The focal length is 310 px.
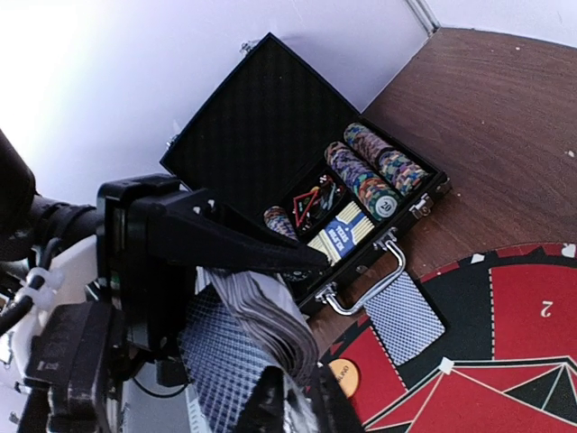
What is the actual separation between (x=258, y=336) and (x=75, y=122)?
55.9 centimetres

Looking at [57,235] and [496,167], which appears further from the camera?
[496,167]

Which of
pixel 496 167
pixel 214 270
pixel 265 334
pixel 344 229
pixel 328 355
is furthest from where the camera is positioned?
pixel 344 229

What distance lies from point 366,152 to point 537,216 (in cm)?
23.6

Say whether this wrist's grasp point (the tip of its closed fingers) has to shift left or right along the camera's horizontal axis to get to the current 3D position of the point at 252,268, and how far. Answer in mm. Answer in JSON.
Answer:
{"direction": "left", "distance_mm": 18}

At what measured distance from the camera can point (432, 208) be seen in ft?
1.098

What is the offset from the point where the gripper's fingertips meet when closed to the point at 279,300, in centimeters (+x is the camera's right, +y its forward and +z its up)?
(-0.6, 1.4, 2.4)

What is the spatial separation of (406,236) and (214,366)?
11.40 inches

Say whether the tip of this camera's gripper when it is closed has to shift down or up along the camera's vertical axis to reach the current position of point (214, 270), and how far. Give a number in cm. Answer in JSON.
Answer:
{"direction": "up", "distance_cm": 3.2}

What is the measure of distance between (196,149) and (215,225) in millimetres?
426

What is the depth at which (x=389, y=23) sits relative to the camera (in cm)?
51.3

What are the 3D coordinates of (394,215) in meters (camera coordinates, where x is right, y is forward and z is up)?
(0.113, 0.329, -0.001)

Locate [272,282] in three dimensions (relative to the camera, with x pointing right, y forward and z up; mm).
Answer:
(-8, 121, -28)

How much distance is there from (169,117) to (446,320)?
1.713 ft

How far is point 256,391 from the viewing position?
0.074 metres

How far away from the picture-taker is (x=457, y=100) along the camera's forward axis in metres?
0.376

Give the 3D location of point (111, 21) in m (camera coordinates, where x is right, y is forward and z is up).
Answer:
(-0.303, 0.379, 0.321)

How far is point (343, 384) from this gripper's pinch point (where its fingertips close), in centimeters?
24.8

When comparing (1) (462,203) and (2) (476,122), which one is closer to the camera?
(1) (462,203)

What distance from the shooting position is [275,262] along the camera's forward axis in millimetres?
127

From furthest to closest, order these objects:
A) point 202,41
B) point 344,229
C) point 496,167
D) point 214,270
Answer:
point 202,41 > point 344,229 > point 496,167 > point 214,270

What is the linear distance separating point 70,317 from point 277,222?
40.3 centimetres

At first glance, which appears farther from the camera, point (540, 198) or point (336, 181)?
point (336, 181)

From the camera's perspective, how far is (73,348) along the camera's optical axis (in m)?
0.061

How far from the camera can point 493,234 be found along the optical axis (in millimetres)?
263

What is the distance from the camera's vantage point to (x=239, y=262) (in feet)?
0.397

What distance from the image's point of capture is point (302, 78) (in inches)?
18.51
